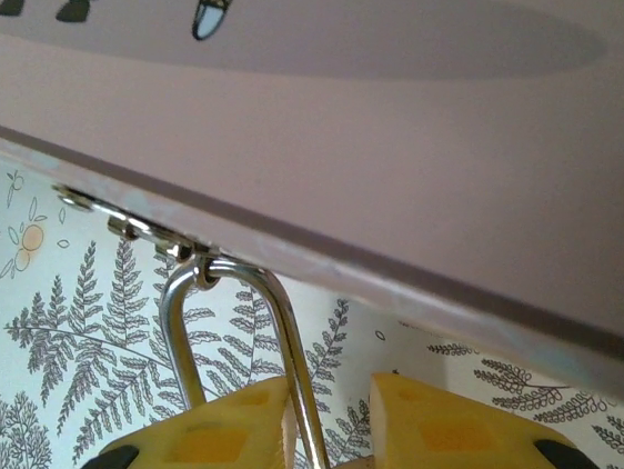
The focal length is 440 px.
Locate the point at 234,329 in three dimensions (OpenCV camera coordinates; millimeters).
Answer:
(-24, 29, 135)

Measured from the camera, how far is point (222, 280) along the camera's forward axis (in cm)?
14.1

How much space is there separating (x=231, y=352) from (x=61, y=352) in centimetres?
7.5

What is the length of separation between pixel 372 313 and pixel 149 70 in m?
0.09

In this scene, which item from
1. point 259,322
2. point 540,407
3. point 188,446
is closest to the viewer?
point 188,446

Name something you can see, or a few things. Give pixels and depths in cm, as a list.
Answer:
- padlock (289, 348): 8.2 cm

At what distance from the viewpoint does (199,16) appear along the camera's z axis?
0.150ft

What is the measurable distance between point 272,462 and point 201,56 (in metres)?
0.05

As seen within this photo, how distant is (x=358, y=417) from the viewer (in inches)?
4.50

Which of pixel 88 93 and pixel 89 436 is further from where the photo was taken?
pixel 89 436

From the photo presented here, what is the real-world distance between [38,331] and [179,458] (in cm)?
13.7

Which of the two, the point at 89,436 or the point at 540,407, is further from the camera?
the point at 89,436

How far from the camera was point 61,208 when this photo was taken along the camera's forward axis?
0.593 ft

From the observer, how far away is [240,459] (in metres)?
0.06

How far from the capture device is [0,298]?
18.5 cm

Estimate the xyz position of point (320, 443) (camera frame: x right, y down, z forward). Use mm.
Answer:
(2, 43, 90)

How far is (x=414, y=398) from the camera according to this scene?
7.9cm

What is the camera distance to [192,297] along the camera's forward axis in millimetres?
144
